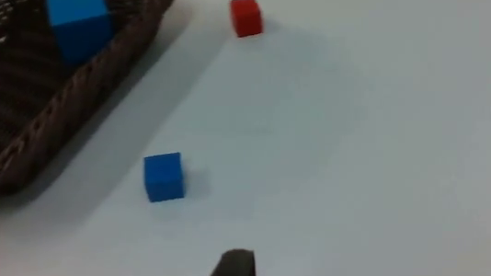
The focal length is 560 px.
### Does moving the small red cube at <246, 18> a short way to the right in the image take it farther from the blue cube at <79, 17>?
Yes.

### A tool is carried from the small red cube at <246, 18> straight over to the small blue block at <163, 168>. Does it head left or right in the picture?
Left.

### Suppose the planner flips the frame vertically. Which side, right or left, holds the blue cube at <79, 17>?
Left.

